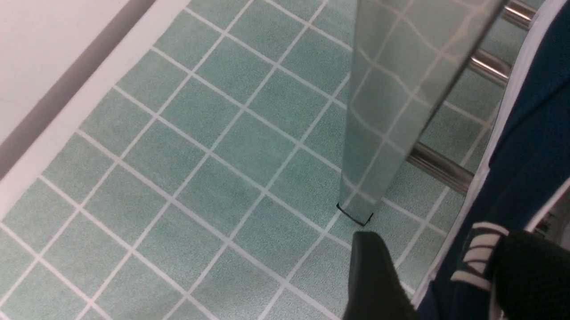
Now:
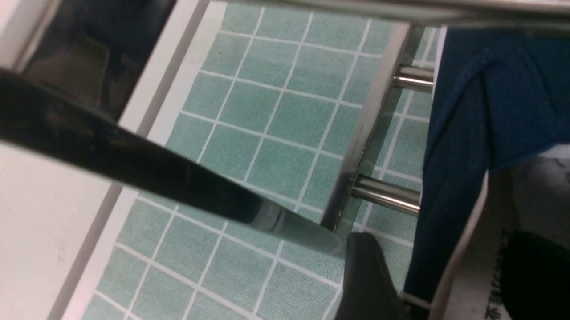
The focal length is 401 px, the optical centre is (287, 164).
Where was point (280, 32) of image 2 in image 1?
out of view
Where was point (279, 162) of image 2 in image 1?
[288, 97]
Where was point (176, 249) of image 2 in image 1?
[152, 154]
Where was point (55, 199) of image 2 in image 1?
[0, 59]
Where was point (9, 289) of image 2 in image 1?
out of view
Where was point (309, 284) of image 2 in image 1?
[294, 223]
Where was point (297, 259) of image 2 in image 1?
[286, 197]
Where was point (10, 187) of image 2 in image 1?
out of view
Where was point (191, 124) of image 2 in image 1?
[195, 26]
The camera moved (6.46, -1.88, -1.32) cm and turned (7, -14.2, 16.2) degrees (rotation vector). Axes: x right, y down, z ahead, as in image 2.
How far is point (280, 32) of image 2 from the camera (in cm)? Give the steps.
Match in image 1: out of view, so can't triangulate
Estimated depth ≈ 32.0 cm
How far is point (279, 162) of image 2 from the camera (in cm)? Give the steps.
Match in image 1: (288, 97)
Lens distortion: small
Corrected for the turn = (288, 97) rotated by (-7, 14.2, -16.2) degrees = (375, 133)
Shift in x = 375 - 279 = 96 px
Pixels from centre = 375 - 287 = 88 px
Depth = (focal length · move right - pixels from centre · move ahead) / shift = (401 · 6.46 - 88 · (-1.32)) / 96 = (2590.46 - (-116.16)) / 96 = 2706.62 / 96 = 28.2 cm
